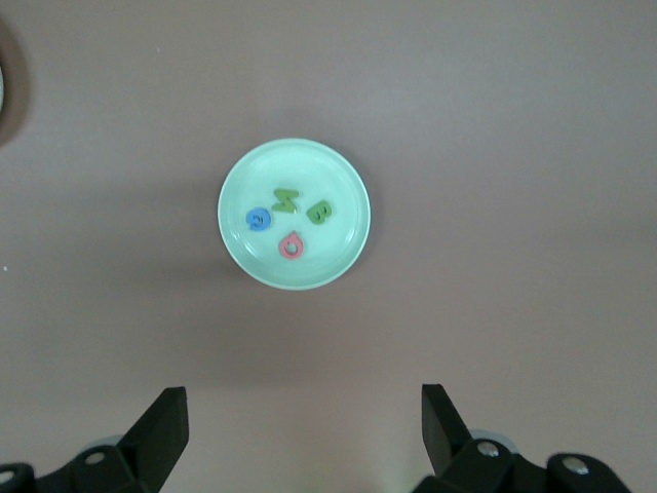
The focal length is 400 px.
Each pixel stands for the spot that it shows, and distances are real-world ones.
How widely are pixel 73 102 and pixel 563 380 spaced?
2.626 feet

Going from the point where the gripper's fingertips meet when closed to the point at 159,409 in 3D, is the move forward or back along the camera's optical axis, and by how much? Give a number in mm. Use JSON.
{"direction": "back", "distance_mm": 35}

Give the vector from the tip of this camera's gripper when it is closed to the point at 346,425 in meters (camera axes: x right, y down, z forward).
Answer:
(0.036, 0.222, 0.465)

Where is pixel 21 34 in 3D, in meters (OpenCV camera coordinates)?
(-0.382, -0.264, 0.488)

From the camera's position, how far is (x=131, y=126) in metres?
0.52

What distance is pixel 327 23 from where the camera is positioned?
0.48 metres

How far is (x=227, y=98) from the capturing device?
506 mm

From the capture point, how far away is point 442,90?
0.50 m

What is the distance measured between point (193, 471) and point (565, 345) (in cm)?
62.5

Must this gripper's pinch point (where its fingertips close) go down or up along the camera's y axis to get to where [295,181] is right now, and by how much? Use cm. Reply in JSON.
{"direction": "up", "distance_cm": 14.8}

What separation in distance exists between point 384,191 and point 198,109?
0.26 m

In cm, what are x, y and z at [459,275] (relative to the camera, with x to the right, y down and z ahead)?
(18.3, 3.9, 56.5)

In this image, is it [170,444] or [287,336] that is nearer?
[170,444]

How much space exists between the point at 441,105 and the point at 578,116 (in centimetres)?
17.9

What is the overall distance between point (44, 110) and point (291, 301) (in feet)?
1.34

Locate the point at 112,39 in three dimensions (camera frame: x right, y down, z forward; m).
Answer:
(-0.271, -0.259, 0.489)

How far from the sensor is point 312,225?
0.54 m

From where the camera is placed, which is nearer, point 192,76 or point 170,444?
point 170,444

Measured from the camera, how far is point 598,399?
61.5cm

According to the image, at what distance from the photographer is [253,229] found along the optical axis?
539 millimetres

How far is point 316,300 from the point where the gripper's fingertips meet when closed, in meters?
0.41

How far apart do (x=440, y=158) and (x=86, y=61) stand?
18.44 inches

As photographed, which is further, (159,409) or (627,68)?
(627,68)

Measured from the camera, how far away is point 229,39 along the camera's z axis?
488mm

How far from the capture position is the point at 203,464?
64.9 cm

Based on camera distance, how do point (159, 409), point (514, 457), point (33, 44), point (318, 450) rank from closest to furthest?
point (514, 457) < point (159, 409) < point (33, 44) < point (318, 450)

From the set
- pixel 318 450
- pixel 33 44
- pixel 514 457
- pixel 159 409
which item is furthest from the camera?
pixel 318 450
